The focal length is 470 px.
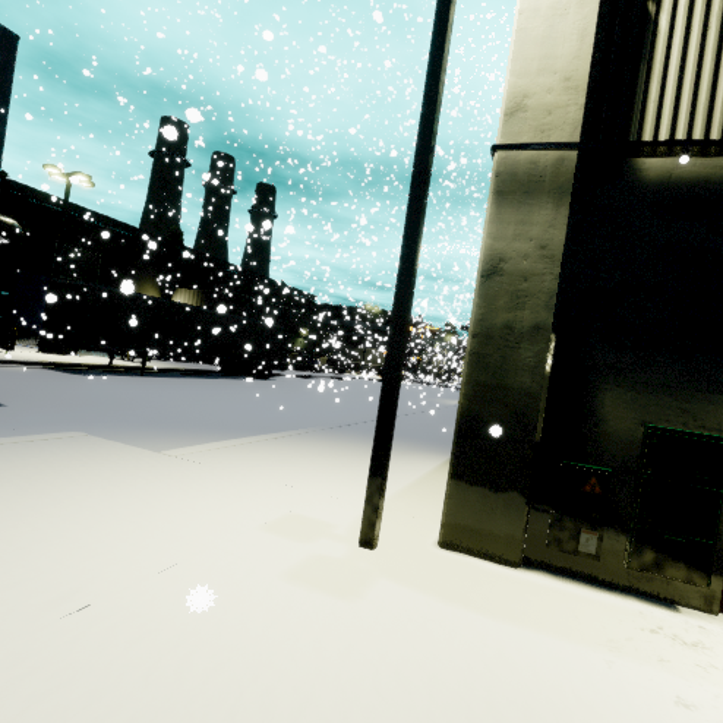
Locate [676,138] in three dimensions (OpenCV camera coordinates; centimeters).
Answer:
(351, -248, 498)

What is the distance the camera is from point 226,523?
561 centimetres

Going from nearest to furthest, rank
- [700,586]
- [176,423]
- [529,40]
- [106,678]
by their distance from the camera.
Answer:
[106,678] < [700,586] < [529,40] < [176,423]

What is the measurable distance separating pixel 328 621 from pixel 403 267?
11.8ft

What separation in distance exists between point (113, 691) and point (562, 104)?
665 centimetres

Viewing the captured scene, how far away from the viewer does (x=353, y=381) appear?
50.2 meters

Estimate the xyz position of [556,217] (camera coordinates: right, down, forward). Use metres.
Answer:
(2.26, -1.66, 5.25)

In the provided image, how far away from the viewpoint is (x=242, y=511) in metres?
6.04

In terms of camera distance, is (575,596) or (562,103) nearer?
(575,596)

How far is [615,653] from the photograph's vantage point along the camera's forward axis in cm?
370

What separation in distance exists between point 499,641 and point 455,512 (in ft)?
6.08

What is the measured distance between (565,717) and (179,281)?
163 ft

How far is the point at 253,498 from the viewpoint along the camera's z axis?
664cm

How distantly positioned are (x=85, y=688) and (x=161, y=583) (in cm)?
126

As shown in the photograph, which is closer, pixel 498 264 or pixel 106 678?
pixel 106 678

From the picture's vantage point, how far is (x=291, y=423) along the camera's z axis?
613 inches

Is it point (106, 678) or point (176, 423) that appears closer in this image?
point (106, 678)

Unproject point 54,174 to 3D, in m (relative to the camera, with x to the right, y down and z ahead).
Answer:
(-16.47, -10.09, 26.83)

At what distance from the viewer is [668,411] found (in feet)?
16.0

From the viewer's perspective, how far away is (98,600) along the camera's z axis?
147 inches

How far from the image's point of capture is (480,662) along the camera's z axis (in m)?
3.42

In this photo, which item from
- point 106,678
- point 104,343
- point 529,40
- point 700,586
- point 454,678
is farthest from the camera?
point 104,343

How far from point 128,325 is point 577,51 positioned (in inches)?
882
